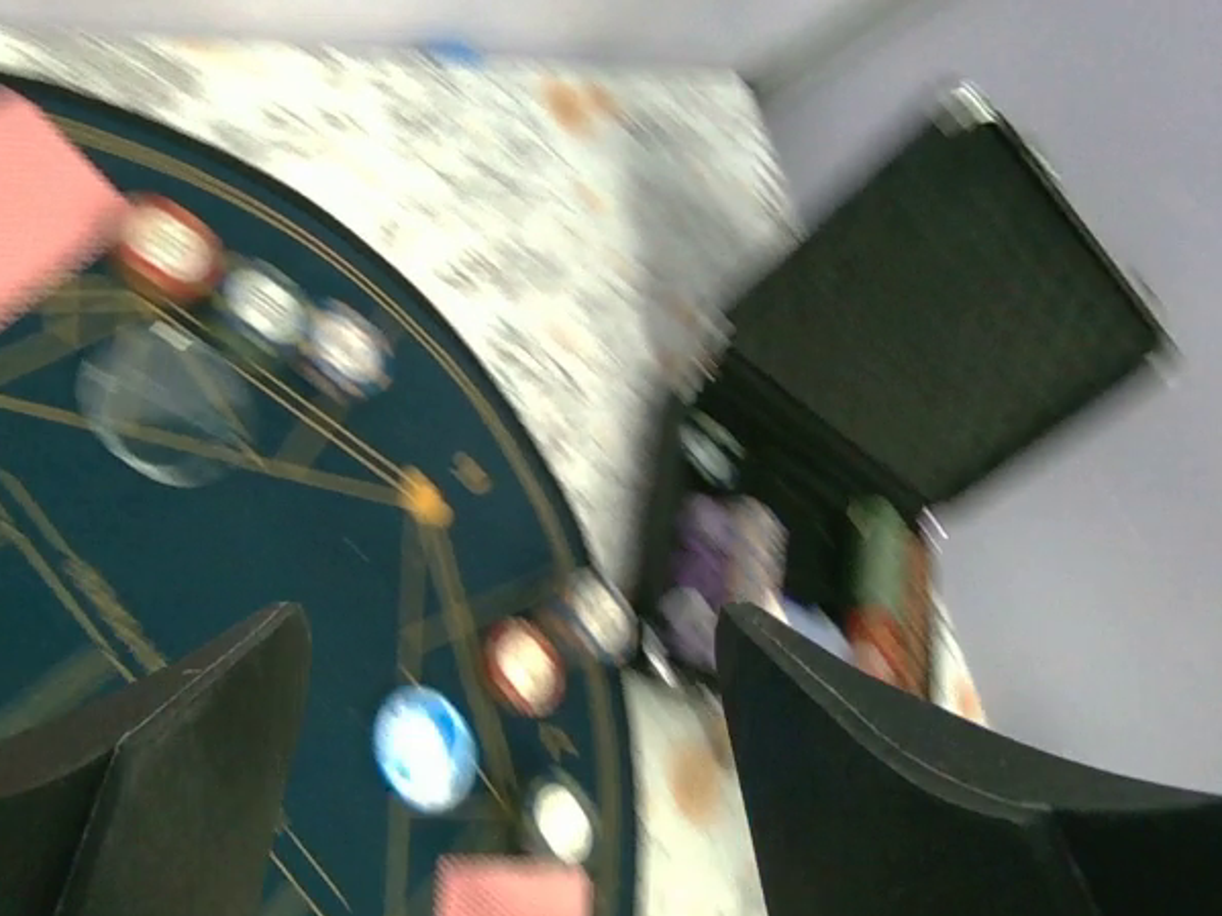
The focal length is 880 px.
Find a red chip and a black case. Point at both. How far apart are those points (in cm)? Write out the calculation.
Red chip: at (166, 253), depth ≈ 37.2 cm
Black case: at (947, 321), depth ≈ 58.3 cm
Difference across the image ≈ 43.4 cm
Depth difference = 58.3 - 37.2 = 21.1 cm
Straight-line distance = √(difference across the image² + depth difference²) = √(43.4² + 21.1²) = 48.3 cm
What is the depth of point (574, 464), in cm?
52.4
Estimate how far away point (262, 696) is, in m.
0.119
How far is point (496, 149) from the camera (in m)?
0.543
